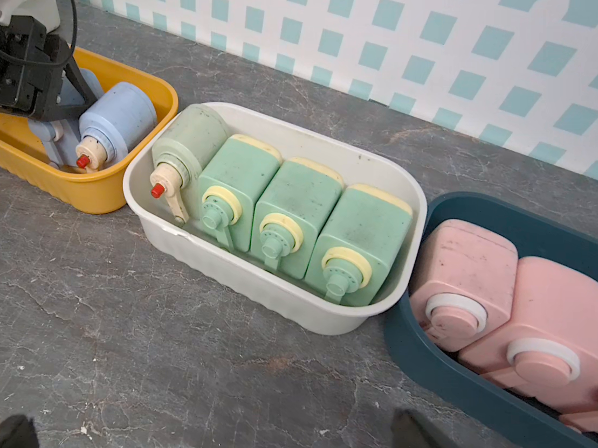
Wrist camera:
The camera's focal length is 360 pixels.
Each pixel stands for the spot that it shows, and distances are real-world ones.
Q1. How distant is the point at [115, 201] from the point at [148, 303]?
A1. Roughly 10.7 centimeters in a straight line.

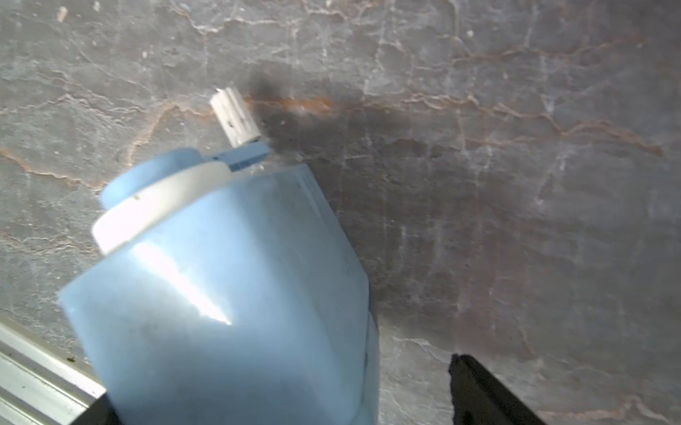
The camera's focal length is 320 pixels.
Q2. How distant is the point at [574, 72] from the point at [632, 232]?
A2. Roughly 5.7 centimeters in a straight line.

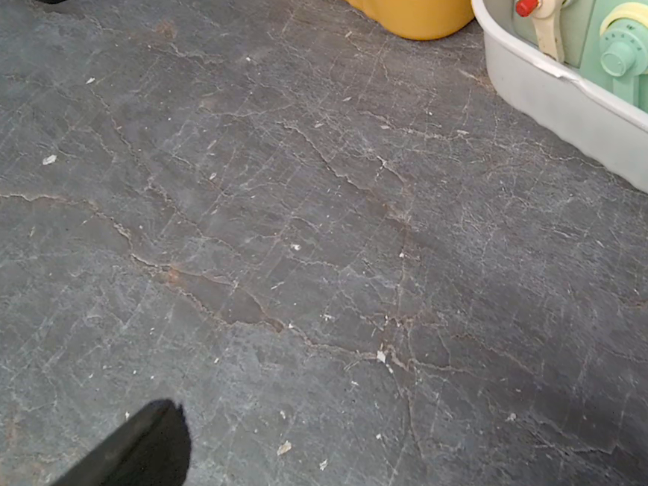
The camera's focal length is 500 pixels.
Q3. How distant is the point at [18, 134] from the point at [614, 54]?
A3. Roughly 36.6 centimeters in a straight line.

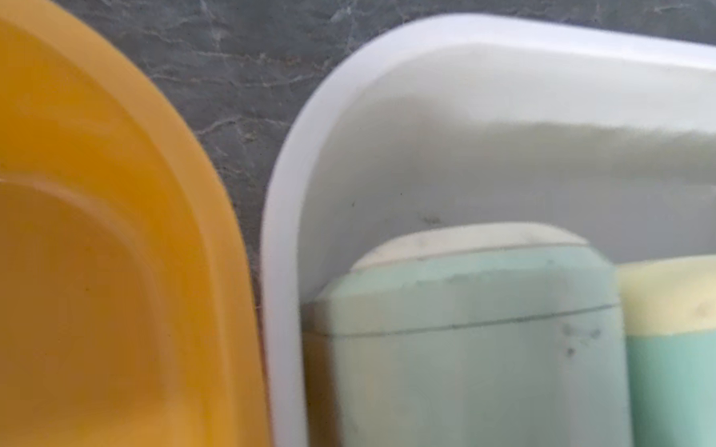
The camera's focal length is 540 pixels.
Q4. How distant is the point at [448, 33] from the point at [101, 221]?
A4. Roughly 9.4 centimeters in a straight line.

